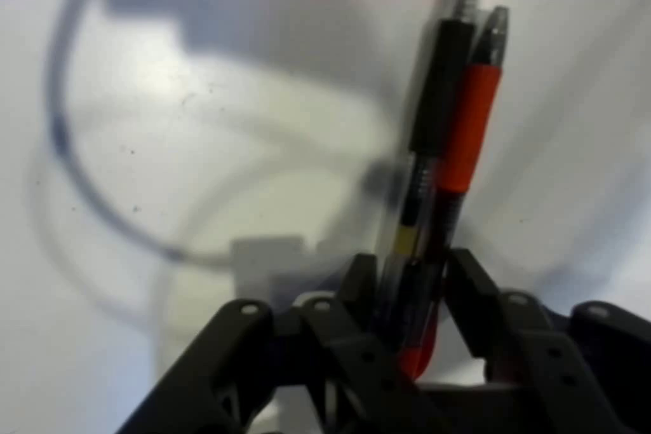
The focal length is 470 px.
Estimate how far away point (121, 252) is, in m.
0.158
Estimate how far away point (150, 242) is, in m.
0.157
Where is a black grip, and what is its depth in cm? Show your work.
Position in the image: (454, 35)
Opposite edges: (424, 84), (458, 92)
Size in pixels = √((458 − 424)² + (92 − 84)²) = 35 px
Physical size ≈ 1.0 cm
Distance from the camera = focal length × physical size / size in pixels = 470 × 1.0 / 35 = 13.4 cm
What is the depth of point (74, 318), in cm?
16.5
